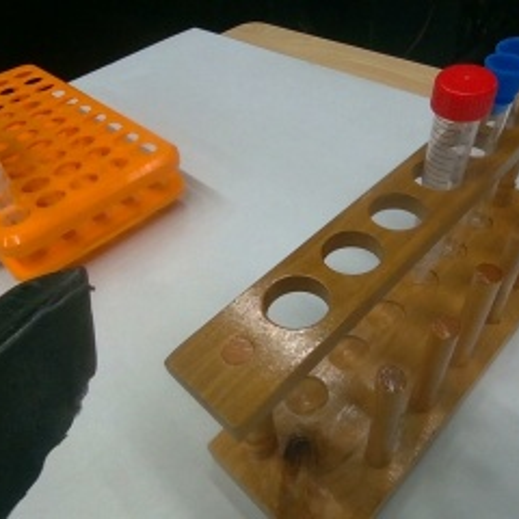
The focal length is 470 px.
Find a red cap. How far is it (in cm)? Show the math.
Location: (468, 81)
Edge pixels: (436, 86), (491, 99)
Apparent size = sqrt((491 - 436)^2 + (99 - 86)^2) = 57 px
Physical size: about 1.9 cm
Depth = focal length * physical size / apparent size = 470 * 1.9 / 57 = 15.7 cm
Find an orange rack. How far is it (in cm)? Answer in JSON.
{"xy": [91, 167], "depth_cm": 29.9}
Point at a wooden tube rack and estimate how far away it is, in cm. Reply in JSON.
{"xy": [280, 379], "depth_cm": 13.9}
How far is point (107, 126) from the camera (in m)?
0.34
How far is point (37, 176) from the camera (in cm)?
29.8
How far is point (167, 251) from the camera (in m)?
0.31
